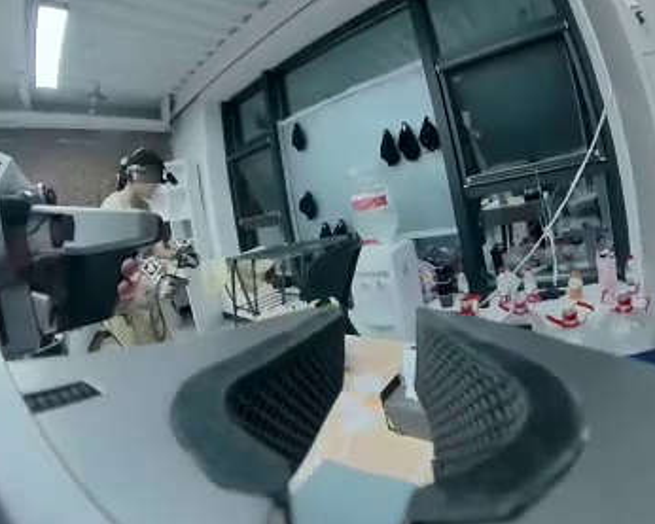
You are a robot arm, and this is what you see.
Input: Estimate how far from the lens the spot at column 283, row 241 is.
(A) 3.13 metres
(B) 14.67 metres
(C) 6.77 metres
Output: A
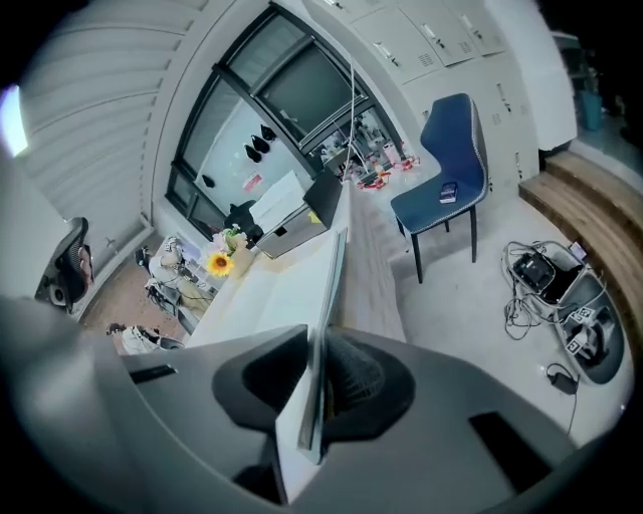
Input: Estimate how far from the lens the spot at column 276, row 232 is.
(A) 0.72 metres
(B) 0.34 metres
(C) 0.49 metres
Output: B
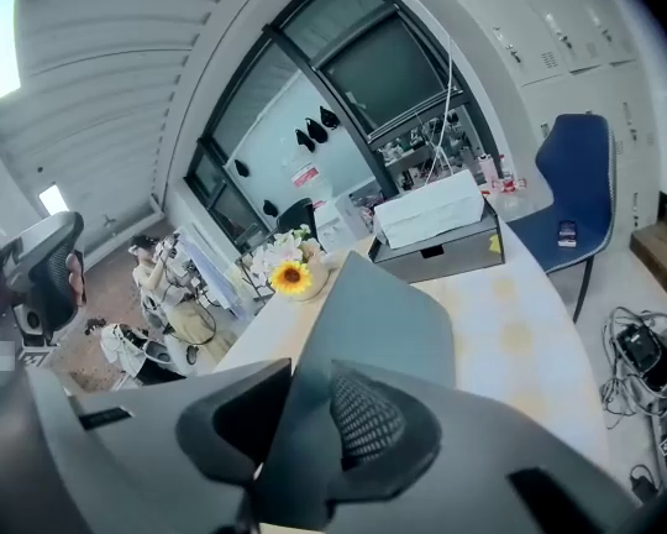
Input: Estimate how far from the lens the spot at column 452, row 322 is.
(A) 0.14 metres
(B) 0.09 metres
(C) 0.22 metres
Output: C
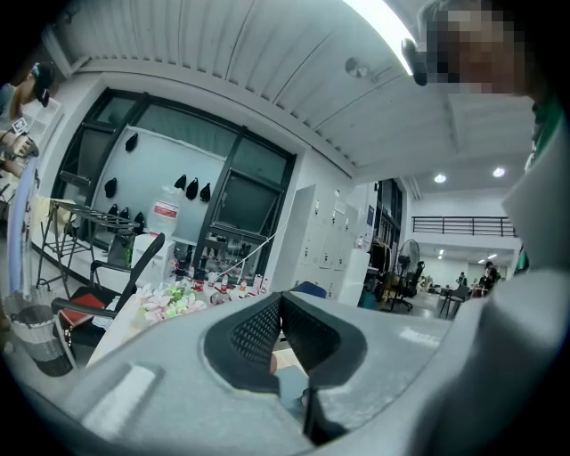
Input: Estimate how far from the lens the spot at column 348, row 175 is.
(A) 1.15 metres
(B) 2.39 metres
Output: B
